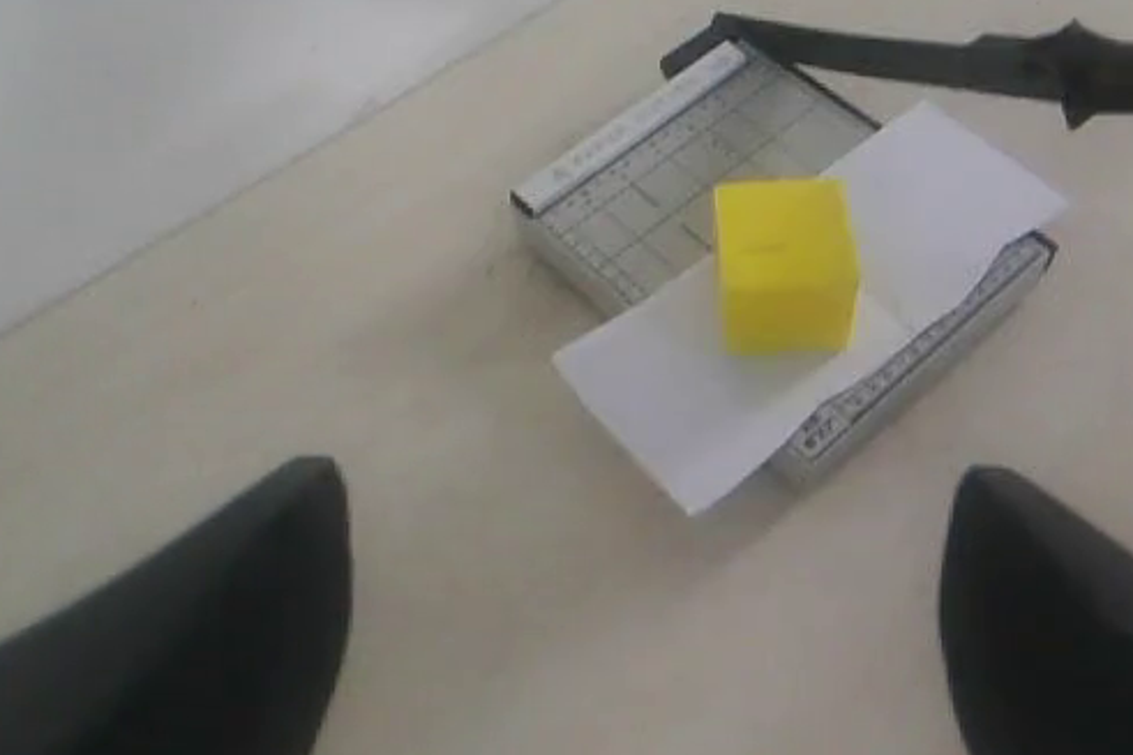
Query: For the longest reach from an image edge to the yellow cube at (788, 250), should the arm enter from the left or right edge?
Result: left
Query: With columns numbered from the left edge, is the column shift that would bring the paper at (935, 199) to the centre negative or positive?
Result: negative
